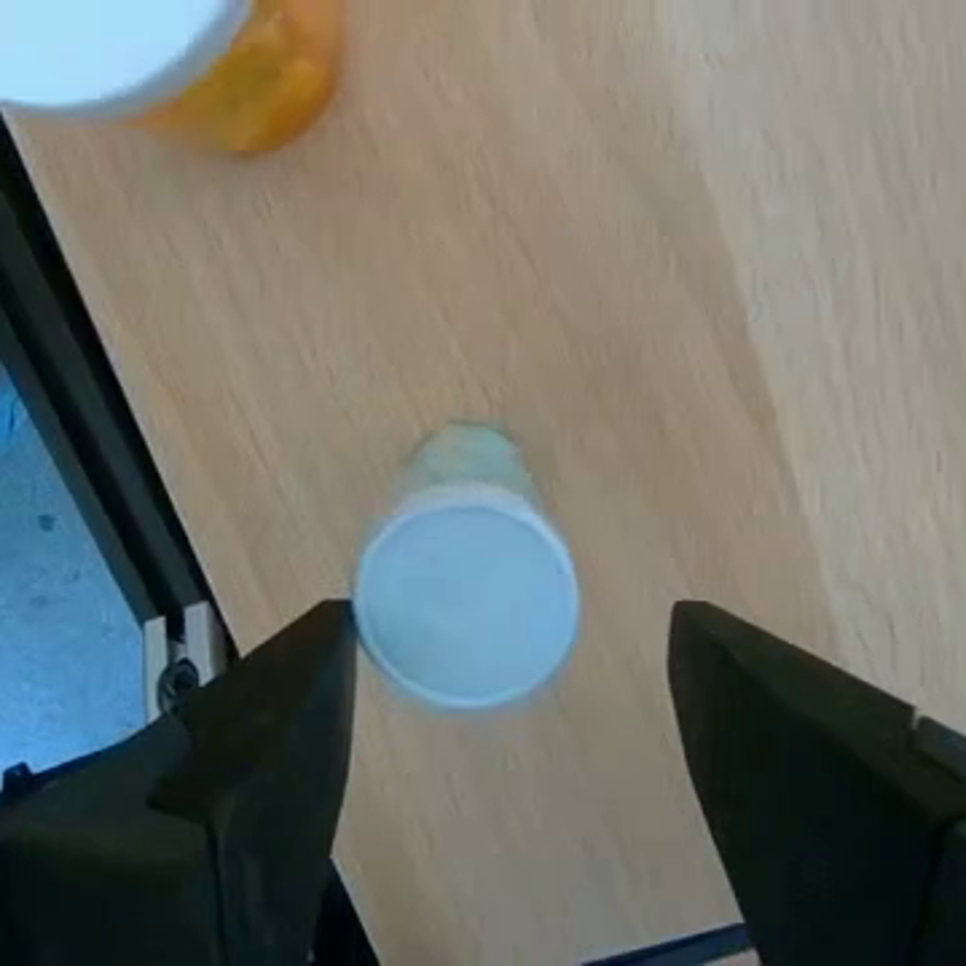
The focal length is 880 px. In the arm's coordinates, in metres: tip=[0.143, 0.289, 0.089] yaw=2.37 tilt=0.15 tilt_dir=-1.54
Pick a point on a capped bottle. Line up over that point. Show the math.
Capped bottle: at (468, 597)
Spot straight below the gripper: (532, 628)
Gap right in the picture ≈ -0.007 m
Gap up in the picture ≈ 0.009 m
Picture right, in the arm's axes = (cos(yaw), sin(yaw)) = (cos(2.37), sin(2.37)) = (-0.717, 0.697)
Picture up, in the arm's axes = (-sin(yaw), cos(yaw)) = (-0.697, -0.717)
Move = gap right * picture right + gap up * picture up = -0.007 * (-0.717, 0.697) + 0.009 * (-0.697, -0.717) = (-0.001, -0.011) m
Goal = tip + move = (0.143, 0.289) + (-0.001, -0.011) = (0.142, 0.278) m
Distance to move = sqrt((-0.001)^2 + (-0.011)^2) = 0.011 m
Lined up to begin with (within 0.02 m)? 0.011 < 0.02, so yes
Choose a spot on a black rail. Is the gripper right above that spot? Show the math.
Black rail: at (46, 320)
Spot straight below the gripper: (532, 628)
Gap right in the picture ≈ -0.105 m
Gap up in the picture ≈ 0.032 m
Picture right, in the arm's axes = (cos(yaw), sin(yaw)) = (cos(2.37), sin(2.37)) = (-0.717, 0.697)
Picture up, in the arm's axes = (-sin(yaw), cos(yaw)) = (-0.697, -0.717)
Move = gap right * picture right + gap up * picture up = -0.105 * (-0.717, 0.697) + 0.032 * (-0.697, -0.717) = (0.053, -0.096) m
Goal = tip + move = (0.143, 0.289) + (0.053, -0.096) = (0.196, 0.193) m
Distance to move = sqrt(0.053^2 + (-0.096)^2) = 0.110 m
Lined up (within 0.02 m)? 0.110 >= 0.02, so no
